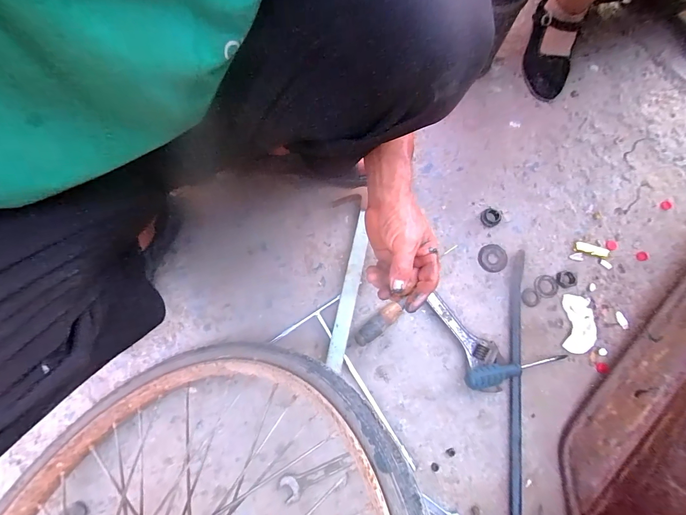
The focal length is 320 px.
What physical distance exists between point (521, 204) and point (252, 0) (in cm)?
57.2

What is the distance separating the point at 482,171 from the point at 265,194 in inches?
16.87

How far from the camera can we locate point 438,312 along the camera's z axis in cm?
54.5

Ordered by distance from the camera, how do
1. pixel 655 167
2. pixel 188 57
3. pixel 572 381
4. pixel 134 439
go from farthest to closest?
pixel 655 167 > pixel 572 381 > pixel 134 439 > pixel 188 57

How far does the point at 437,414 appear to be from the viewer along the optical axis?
518mm

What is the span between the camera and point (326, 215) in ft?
1.943

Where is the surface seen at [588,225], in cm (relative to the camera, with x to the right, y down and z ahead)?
(46.3, -6.1, 59.7)

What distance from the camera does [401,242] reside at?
358 mm

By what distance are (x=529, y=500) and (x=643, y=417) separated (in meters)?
0.218

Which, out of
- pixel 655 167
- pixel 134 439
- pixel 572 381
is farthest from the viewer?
pixel 655 167

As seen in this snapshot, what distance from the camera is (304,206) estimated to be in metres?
0.602

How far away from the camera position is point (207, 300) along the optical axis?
0.555 m

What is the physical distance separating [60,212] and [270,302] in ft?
1.104

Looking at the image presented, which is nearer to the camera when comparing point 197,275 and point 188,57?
point 188,57

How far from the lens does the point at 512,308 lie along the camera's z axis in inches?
22.22

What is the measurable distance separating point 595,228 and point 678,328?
0.201 m

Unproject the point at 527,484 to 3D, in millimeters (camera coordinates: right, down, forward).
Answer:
(293, 360, 503)

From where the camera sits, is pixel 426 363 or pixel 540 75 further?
pixel 540 75

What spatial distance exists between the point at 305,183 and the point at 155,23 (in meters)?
0.429

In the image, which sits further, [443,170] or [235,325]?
[443,170]

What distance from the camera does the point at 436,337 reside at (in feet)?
1.788

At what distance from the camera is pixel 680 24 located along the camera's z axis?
0.750 metres

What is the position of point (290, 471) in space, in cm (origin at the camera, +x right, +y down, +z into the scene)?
(-8.2, 33.1, 49.0)
